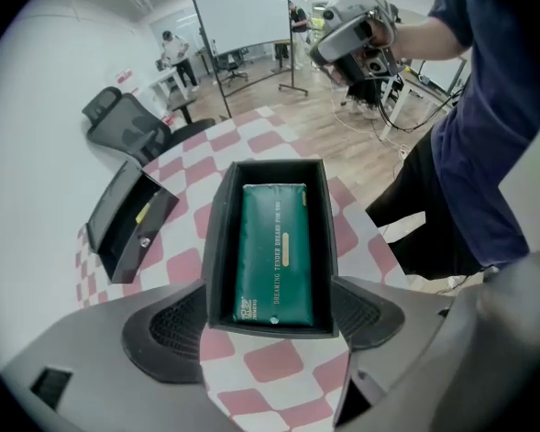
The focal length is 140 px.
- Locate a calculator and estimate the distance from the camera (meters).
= not in the image
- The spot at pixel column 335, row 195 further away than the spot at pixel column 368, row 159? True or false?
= false
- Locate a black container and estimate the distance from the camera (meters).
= column 219, row 240, 0.141 m
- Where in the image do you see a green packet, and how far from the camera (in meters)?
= column 274, row 254, 0.138 m
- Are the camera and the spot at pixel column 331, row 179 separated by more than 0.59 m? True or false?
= false
